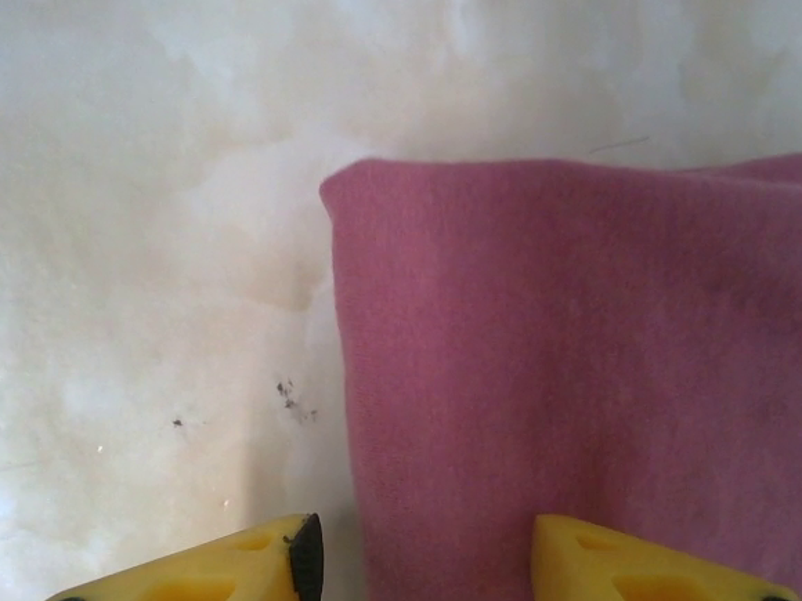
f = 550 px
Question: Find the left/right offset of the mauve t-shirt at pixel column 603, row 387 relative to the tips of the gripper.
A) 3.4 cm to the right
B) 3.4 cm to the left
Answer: A

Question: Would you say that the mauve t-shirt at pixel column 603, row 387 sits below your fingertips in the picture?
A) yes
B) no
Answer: B

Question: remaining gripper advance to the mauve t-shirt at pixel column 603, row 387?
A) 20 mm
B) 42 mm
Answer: A

